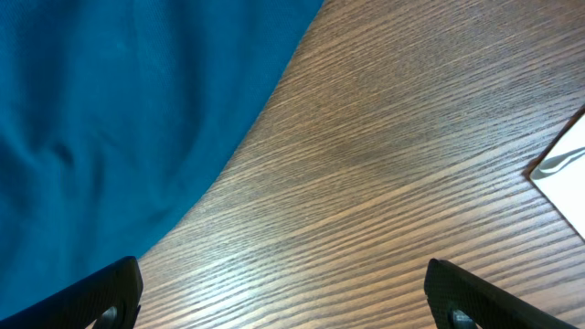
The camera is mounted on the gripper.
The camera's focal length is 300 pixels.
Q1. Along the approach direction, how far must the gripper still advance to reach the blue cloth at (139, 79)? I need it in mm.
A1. Around 102 mm.

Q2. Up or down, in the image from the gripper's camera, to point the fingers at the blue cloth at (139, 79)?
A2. Up.

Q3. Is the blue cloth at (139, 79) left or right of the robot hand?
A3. Left.

